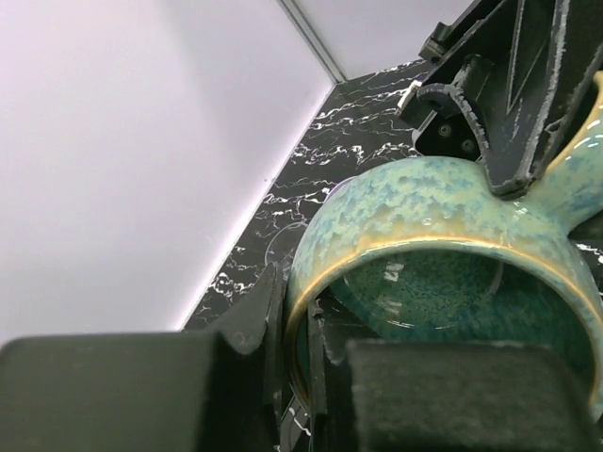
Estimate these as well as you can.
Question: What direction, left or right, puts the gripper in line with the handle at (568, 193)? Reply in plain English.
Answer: My answer: right.

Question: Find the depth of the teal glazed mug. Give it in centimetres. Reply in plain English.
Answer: About 14.7 cm.

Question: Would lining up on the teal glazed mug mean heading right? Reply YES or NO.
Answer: YES

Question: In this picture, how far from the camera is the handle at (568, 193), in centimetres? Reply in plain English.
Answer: It's 9.5 cm away.

